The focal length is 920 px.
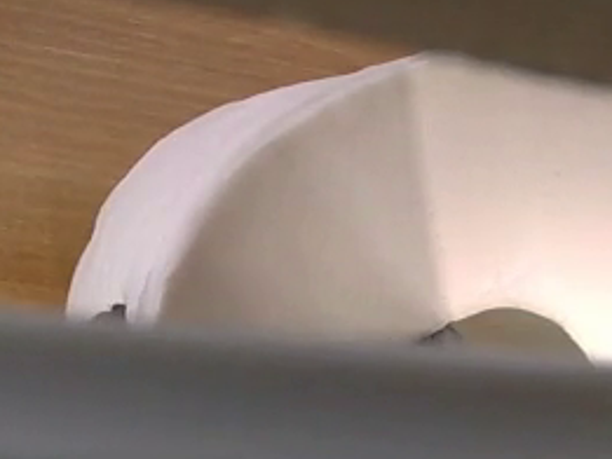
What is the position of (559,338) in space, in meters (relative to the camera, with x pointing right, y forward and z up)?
(0.042, 0.152, -0.018)

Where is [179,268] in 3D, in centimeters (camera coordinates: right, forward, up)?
(-1.7, 12.0, -0.5)

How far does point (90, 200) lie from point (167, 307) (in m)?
0.14

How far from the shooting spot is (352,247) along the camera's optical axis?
0.13 meters

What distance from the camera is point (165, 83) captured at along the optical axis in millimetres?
273

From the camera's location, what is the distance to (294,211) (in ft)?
0.41

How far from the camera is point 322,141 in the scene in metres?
0.12

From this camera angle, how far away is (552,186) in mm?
142

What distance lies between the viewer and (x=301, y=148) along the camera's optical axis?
12.3cm

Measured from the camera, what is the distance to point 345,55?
29.3cm

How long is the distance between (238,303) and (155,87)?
0.16 meters

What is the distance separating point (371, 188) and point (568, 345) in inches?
1.94

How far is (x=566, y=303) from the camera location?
152mm

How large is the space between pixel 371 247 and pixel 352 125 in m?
0.02

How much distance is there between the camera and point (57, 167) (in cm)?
25.7

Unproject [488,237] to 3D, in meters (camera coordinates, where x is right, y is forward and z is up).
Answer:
(0.027, 0.139, -0.001)
